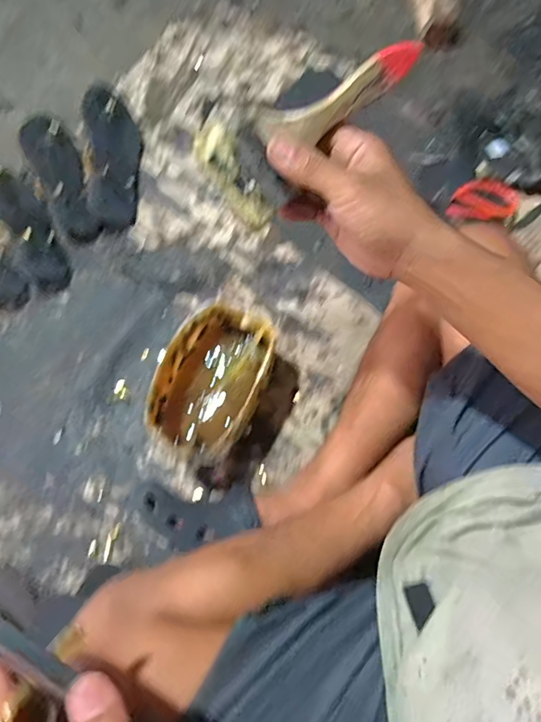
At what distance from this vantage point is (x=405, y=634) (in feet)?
1.284

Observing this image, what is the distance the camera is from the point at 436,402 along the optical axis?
480mm

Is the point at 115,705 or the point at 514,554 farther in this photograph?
the point at 514,554

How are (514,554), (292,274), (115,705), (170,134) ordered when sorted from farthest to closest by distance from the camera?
(170,134), (292,274), (514,554), (115,705)

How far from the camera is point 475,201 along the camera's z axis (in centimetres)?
70.7

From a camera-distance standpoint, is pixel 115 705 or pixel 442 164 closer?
pixel 115 705

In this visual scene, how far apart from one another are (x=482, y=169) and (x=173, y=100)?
1.731ft

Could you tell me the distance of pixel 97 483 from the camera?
0.619 metres

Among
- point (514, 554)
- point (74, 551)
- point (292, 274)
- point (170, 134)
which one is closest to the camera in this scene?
point (514, 554)

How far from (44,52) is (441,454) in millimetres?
989

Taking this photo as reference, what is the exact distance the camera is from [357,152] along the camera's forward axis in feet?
1.076

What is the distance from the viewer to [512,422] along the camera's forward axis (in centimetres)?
44.3

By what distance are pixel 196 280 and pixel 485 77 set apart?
608mm

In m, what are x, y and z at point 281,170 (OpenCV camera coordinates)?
(0.007, -0.134, 0.323)

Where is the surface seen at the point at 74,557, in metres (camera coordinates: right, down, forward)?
(-0.256, 0.256, 0.592)

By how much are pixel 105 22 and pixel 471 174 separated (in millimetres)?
749

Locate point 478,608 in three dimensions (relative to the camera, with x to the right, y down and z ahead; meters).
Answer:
(0.148, 0.176, 0.329)

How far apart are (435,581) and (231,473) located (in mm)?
289

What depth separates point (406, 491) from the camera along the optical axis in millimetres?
519

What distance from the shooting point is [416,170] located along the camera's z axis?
755mm

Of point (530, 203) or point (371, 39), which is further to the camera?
point (371, 39)

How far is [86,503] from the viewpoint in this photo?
2.004 ft

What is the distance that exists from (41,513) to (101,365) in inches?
8.45
